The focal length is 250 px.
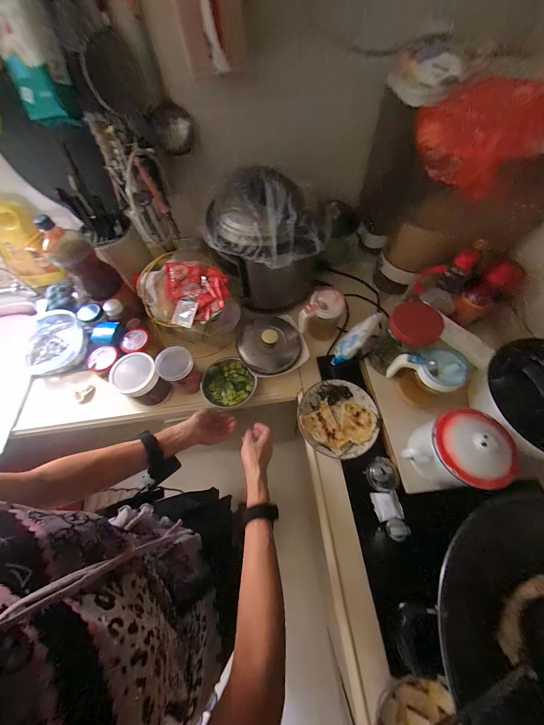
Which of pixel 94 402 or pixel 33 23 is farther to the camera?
pixel 94 402

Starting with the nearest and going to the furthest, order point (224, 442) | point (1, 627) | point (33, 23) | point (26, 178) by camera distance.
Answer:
1. point (1, 627)
2. point (33, 23)
3. point (26, 178)
4. point (224, 442)

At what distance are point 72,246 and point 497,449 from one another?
0.921m

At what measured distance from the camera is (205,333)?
2.242 feet

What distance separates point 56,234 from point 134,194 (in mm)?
181

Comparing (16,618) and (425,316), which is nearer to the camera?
(16,618)

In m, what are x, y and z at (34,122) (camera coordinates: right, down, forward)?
(-0.461, -0.467, 0.482)

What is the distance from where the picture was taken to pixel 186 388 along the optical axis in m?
0.658

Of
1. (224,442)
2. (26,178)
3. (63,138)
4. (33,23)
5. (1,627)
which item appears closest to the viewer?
(1,627)

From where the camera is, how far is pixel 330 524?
1063 millimetres

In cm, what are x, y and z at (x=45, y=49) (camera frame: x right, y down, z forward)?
(-38.1, -52.5, 41.7)

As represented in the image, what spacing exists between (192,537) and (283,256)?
0.591 metres

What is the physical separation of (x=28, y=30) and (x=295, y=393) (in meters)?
0.818

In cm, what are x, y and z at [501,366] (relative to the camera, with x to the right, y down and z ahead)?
(48.5, 0.9, 52.5)

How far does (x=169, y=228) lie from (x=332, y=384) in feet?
1.889

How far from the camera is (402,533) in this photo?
0.465 meters

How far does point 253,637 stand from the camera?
296mm

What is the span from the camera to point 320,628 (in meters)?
1.077

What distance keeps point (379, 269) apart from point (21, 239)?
3.340 ft

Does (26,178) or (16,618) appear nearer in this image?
(16,618)

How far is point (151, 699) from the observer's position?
0.166 meters

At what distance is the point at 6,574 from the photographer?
171 mm

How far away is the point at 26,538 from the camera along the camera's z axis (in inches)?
7.66
